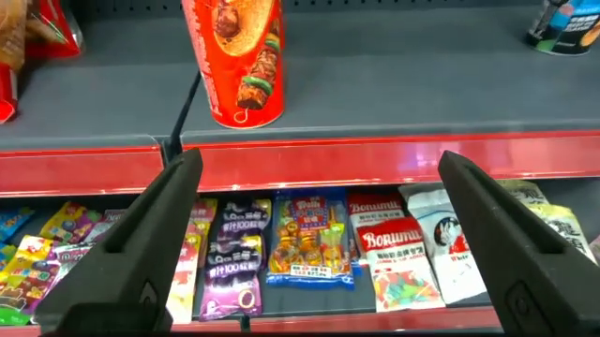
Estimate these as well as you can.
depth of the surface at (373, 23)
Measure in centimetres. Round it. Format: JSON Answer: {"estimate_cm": 42}
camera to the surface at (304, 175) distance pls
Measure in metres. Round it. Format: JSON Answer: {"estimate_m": 0.25}
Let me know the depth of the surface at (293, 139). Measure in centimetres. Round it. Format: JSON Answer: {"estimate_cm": 25}
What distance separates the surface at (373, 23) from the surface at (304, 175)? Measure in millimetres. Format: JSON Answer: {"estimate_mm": 284}
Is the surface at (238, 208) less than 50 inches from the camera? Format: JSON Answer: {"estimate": true}
